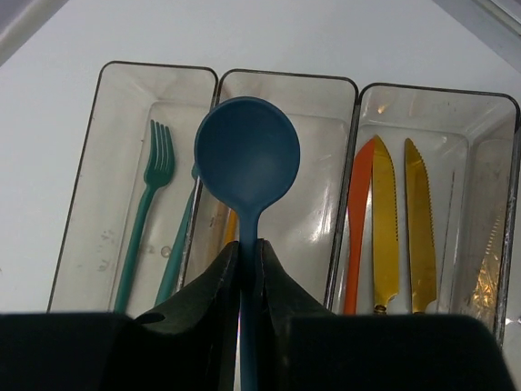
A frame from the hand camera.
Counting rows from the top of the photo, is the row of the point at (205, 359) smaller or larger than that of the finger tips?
Larger.
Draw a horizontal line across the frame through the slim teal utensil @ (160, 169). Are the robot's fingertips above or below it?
Below.
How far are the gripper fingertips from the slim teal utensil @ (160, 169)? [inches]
Approximately 5.3 in.
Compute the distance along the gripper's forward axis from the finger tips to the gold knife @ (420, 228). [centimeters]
Approximately 5.2 cm.
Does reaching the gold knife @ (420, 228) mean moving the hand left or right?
Right.
